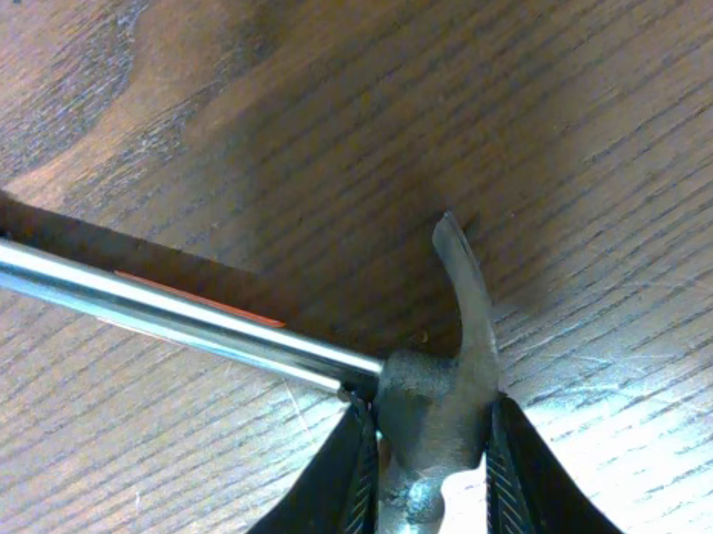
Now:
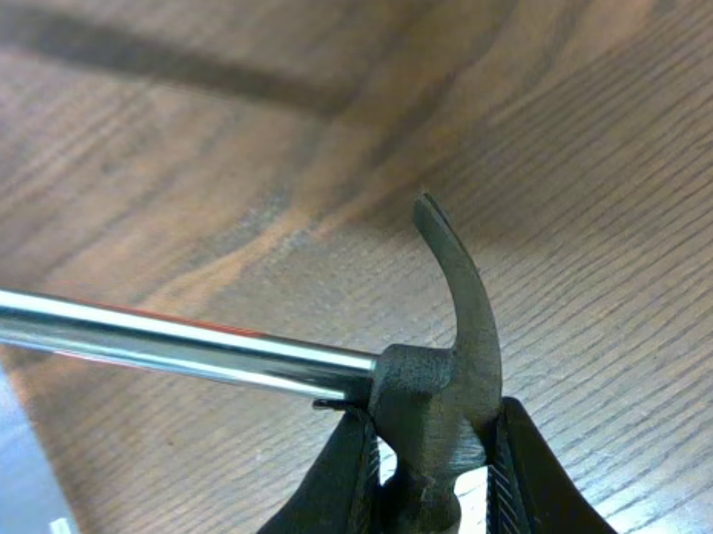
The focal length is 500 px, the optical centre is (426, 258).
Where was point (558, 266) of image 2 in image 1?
[662, 201]
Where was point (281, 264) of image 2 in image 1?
[138, 189]
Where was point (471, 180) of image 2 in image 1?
[505, 23]
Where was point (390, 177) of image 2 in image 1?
[339, 14]
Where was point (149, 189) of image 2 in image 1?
out of view
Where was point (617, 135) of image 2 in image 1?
out of view
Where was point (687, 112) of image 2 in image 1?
out of view
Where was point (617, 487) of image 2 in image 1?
out of view
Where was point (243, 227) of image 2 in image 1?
[56, 116]
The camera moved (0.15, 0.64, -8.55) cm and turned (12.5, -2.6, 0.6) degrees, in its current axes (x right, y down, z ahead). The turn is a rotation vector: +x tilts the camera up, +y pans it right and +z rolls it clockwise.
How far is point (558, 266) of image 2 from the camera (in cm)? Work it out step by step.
Same point in image 1: (662, 201)
Lens distortion: small
Corrected for the turn = (662, 201) rotated by (-12.5, 2.6, -0.6) degrees = (690, 308)
Parallax in x = 690 - 558 = 132 px
Pixels from centre = 690 - 426 = 264 px
Depth = (focal length * move right - pixels from centre * move ahead) / parallax = (500 * 0.15 - 264 * (-8.55)) / 132 = (75 - (-2257.2)) / 132 = 2332.2 / 132 = 17.7 cm
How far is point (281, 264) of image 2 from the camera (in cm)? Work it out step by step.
Same point in image 1: (138, 189)
Lens distortion: small
Corrected for the turn = (138, 189) rotated by (-12.5, 2.6, -0.6) degrees = (169, 302)
Parallax in x = 169 - 281 = -112 px
Pixels from centre = 169 - 426 = -257 px
Depth = (focal length * move right - pixels from centre * move ahead) / parallax = (500 * 0.15 - (-257) * (-8.55)) / (-112) = (75 - 2197.35) / (-112) = -2122.35 / (-112) = 18.9 cm
